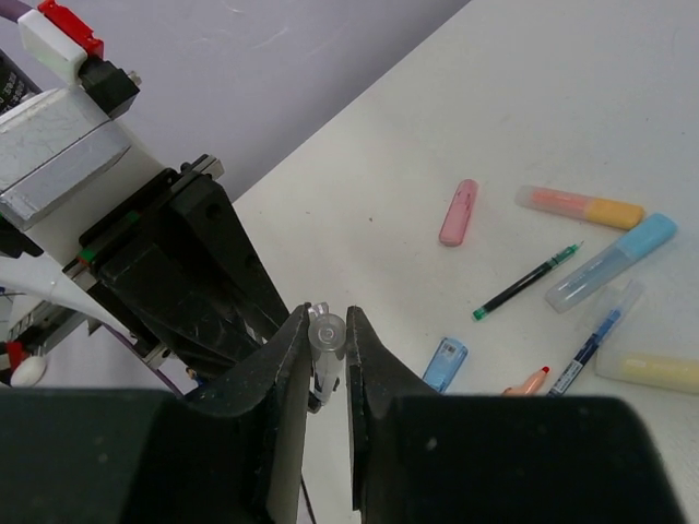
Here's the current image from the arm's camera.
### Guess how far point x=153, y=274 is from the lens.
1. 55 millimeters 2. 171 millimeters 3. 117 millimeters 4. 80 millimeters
2. 171 millimeters

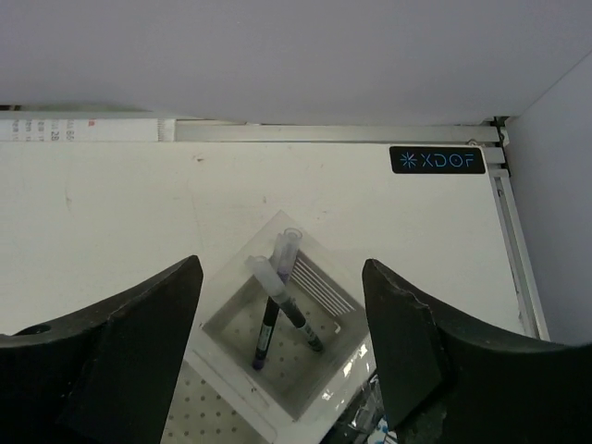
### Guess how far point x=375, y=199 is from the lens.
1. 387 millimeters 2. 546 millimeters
1. 387 millimeters

